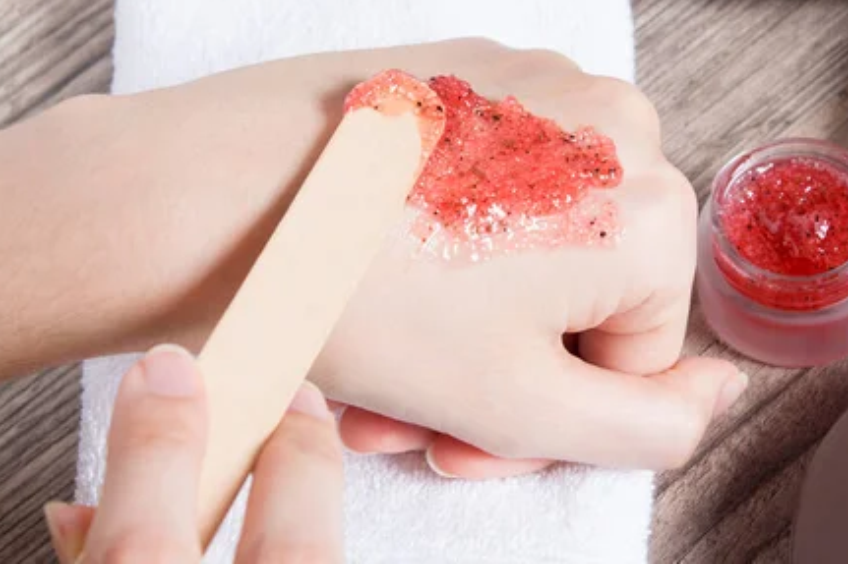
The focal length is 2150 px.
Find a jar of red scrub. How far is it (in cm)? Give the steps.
Position in the image: (797, 254)
Edge pixels: (791, 366), (803, 140)
Apparent size = √((803 − 791)² + (366 − 140)²) = 226 px
True size ≈ 5.5 cm
Distance = focal length × true size ÷ apparent size = 2150 × 5.5 ÷ 226 = 52.3 cm
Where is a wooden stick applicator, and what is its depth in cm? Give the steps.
Position in the image: (307, 276)
Edge pixels: (201, 539), (410, 79)
Apparent size = √((410 − 201)² + (539 − 79)²) = 505 px
True size ≈ 10.2 cm
Distance = focal length × true size ÷ apparent size = 2150 × 10.2 ÷ 505 = 43.4 cm
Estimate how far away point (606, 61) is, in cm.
55.2
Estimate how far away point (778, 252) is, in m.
0.519
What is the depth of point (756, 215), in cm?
52.3
